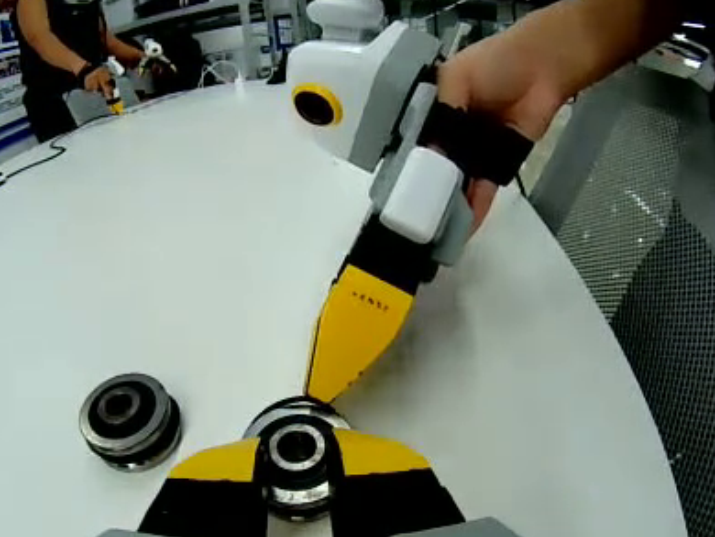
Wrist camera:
Input: please estimate depth for the spot at pixel [376, 411]
Give it in centimeters.
Output: That's 15.7 cm.
Input: what is distance between the spot at pixel [550, 44] and the spot at pixel [402, 167]
Give it in centimeters.
Output: Estimated: 11.4 cm.
Input: What is the depth value of the spot at pixel [550, 44] in centimeters?
Output: I'd estimate 15.5 cm.
